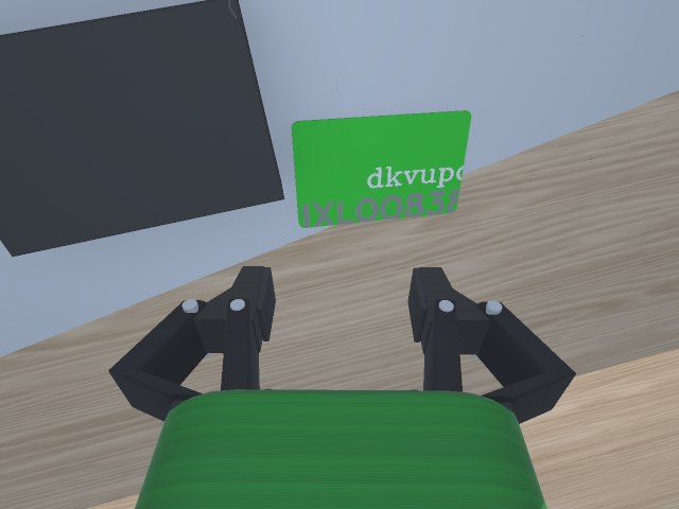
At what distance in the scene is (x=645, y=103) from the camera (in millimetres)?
211

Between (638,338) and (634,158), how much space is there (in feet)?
0.55

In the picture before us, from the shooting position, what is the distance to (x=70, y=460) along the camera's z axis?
272mm

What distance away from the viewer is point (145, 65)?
0.14 m

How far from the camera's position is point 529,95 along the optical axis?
0.20 meters

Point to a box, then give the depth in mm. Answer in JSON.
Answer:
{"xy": [129, 125], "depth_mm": 151}

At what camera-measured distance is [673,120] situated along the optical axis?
0.720ft

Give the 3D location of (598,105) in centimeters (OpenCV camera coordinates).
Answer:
(13.1, -7.5, 20.5)

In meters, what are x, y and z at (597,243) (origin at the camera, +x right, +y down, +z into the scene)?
(0.163, -0.007, 0.258)

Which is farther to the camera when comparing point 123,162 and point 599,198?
point 599,198

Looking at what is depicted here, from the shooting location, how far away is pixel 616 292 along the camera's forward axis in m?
0.29

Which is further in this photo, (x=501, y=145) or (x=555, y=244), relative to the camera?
(x=555, y=244)

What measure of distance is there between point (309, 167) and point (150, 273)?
0.10m

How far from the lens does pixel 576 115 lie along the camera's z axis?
206 millimetres

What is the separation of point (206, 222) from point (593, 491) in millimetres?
525

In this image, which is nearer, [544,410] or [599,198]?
[544,410]

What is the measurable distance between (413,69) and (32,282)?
0.676 ft

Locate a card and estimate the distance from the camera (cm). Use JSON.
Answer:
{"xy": [379, 167], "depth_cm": 20.0}

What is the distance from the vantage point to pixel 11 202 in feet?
0.52
